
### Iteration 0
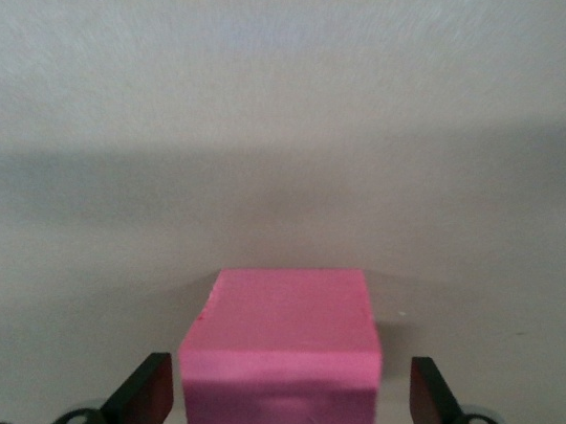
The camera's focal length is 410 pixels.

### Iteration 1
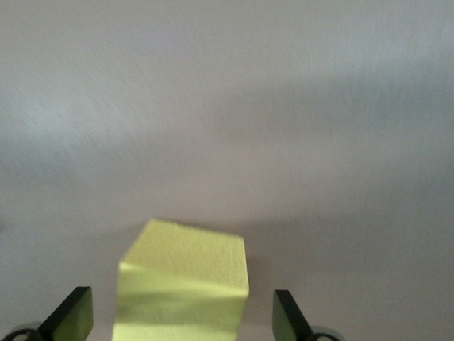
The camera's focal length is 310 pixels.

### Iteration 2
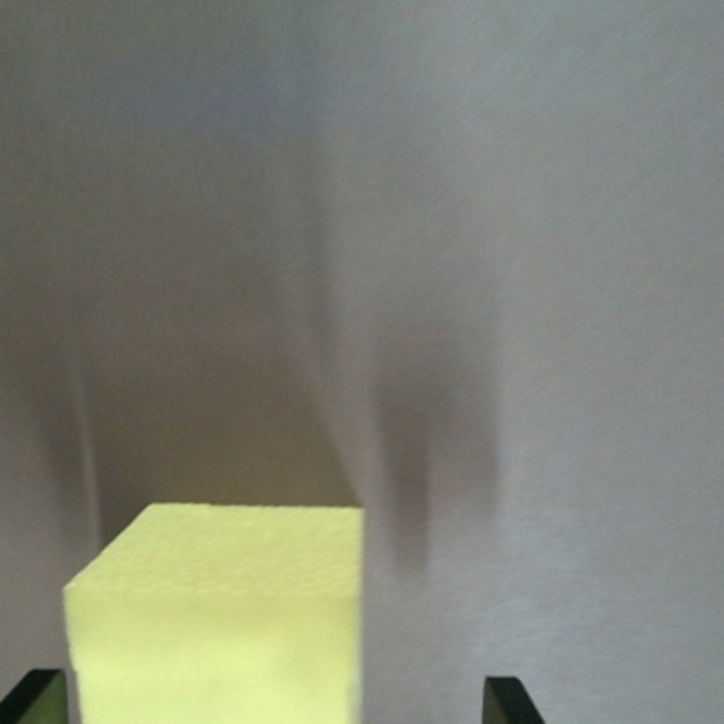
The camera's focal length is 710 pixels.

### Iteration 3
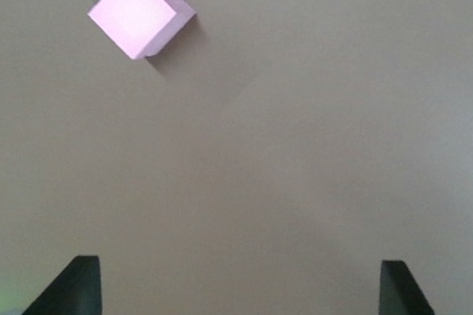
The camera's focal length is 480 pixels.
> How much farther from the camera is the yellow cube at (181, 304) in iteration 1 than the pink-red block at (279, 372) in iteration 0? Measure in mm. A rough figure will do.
20
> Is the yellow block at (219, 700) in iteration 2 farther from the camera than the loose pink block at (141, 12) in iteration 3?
no
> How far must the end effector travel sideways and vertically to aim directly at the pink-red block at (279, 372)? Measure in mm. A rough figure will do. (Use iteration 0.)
1 to the left; 23 up
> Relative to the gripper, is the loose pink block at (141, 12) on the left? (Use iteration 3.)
yes
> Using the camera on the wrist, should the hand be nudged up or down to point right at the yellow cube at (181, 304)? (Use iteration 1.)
up
